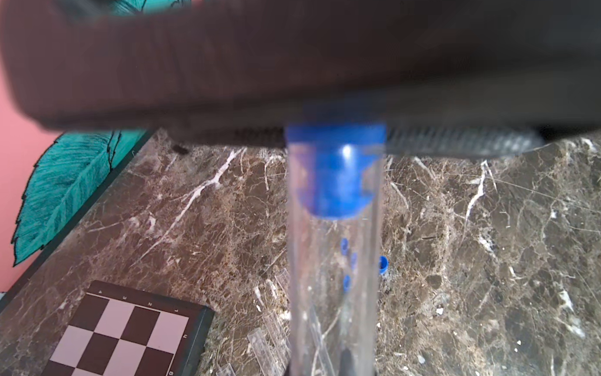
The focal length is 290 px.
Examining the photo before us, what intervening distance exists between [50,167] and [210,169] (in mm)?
207

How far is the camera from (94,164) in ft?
1.56

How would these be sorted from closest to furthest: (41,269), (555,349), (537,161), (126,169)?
(555,349)
(537,161)
(41,269)
(126,169)

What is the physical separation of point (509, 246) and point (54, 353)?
1.668 ft

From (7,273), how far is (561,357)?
66.4 cm

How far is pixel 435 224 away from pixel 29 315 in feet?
1.65

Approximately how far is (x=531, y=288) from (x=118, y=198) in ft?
1.77

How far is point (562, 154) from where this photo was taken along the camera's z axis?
0.37 metres

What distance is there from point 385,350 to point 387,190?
185 millimetres

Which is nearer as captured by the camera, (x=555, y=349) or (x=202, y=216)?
(x=555, y=349)

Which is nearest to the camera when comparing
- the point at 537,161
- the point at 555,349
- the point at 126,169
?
the point at 555,349

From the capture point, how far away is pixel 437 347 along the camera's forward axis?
0.29 meters

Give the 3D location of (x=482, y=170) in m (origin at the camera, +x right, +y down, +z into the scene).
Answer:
(0.250, -0.022, 0.381)

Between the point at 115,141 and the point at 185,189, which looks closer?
the point at 185,189

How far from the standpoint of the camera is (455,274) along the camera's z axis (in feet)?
1.05

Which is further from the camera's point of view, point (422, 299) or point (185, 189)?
point (185, 189)

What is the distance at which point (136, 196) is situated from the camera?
441 millimetres

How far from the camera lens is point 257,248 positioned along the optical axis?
1.227ft

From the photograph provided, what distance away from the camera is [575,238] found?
0.32 m

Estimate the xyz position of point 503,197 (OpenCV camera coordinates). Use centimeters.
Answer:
(26.3, 1.1, 35.7)

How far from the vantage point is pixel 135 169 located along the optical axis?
0.47 metres

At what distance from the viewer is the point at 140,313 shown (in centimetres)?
32.5

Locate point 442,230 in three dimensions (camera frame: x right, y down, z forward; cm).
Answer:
(17.7, 4.9, 34.8)
